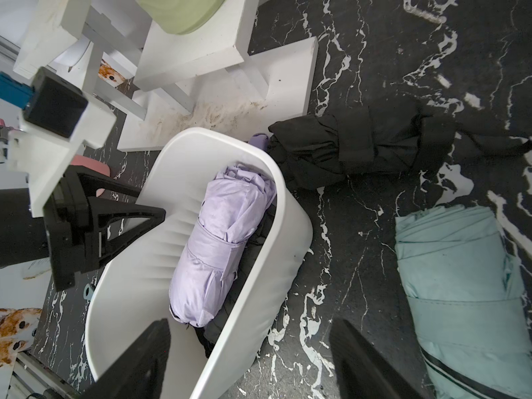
Prompt: How far forward along the gripper's pointing direction does the black umbrella sit relative to the gripper's fingertips in inches?
Response: 6.1 inches

Prompt: Report the horizontal and vertical correction that brings the gripper in line with the black umbrella. I need it in inches.
Response: right: 5.1 inches, up: 1.8 inches

Prompt: What's the along-axis gap between the gripper tips and the white storage box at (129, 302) in inches?
Response: 4.9 inches

Prompt: which way to nudge the arm for the white storage box, left or right
Response: left

